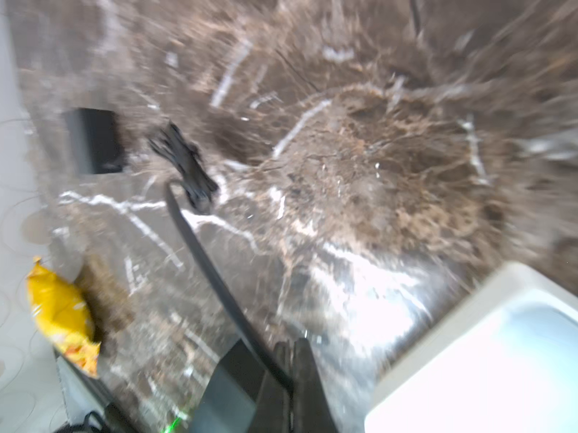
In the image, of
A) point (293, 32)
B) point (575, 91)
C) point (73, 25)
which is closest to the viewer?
point (575, 91)

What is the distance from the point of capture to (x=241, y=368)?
0.547 feet

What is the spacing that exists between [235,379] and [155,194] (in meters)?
0.147

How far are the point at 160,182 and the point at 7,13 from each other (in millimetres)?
287

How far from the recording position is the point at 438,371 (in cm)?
9.6

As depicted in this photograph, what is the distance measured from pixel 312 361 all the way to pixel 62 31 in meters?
0.328

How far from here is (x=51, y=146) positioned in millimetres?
291

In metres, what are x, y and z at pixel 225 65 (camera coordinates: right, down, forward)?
(-0.037, -0.083, 0.142)

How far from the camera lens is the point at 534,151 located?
0.084m

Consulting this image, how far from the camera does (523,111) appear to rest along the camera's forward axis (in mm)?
84

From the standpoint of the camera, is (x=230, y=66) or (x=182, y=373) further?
(x=182, y=373)

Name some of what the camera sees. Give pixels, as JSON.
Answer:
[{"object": "thin black cable", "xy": [205, 262]}]

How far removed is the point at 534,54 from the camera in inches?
3.12

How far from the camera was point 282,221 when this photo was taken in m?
0.146

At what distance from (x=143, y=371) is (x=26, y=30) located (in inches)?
14.81

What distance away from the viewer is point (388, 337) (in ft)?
0.419

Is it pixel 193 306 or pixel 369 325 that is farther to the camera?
pixel 193 306

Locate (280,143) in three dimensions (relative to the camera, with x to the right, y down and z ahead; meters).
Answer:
(-0.004, -0.038, 0.135)
